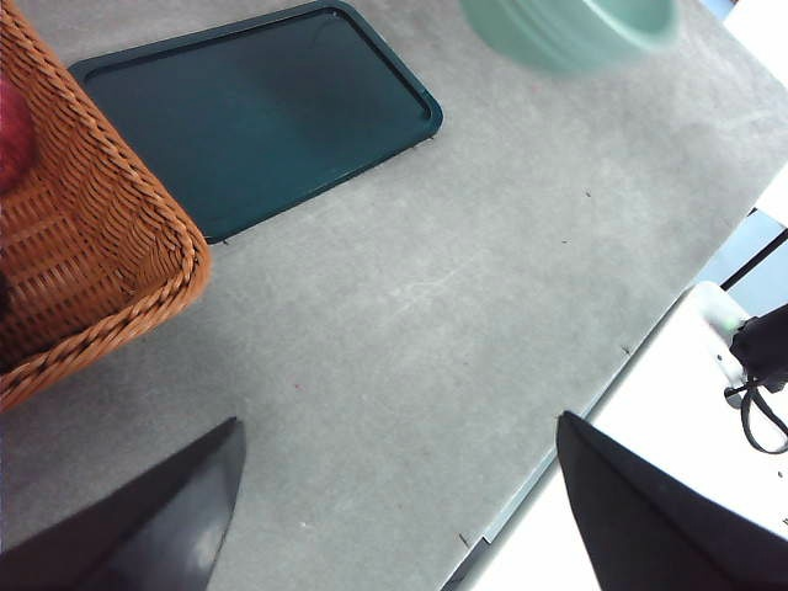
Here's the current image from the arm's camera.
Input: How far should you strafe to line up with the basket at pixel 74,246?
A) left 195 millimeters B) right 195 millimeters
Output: A
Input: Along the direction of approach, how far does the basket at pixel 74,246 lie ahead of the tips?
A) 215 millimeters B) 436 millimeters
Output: A
